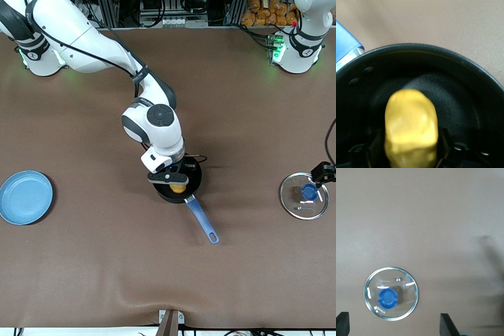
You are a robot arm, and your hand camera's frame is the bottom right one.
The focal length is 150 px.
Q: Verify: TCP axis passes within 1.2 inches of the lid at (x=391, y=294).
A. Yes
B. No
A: B.
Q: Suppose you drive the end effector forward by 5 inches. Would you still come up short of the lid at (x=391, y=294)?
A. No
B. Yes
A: B.
